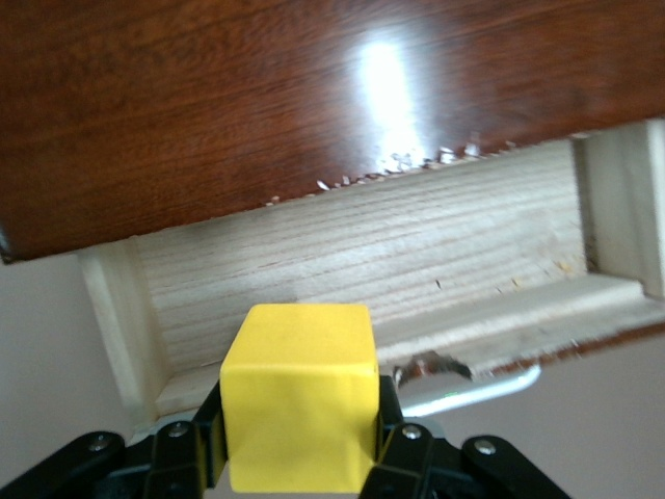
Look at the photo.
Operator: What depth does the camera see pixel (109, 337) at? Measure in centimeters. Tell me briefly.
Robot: Approximately 20.3 centimetres.
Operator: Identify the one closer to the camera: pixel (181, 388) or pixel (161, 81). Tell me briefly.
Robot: Pretty sure it's pixel (161, 81).
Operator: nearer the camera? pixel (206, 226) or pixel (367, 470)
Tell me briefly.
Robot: Pixel (367, 470) is nearer the lens.
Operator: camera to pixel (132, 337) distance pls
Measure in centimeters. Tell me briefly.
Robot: I'd estimate 21.6 centimetres.
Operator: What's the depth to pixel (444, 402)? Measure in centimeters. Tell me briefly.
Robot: Estimated at 24.8 centimetres.
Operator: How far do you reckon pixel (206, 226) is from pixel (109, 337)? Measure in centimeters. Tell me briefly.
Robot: Roughly 8.5 centimetres in a straight line.
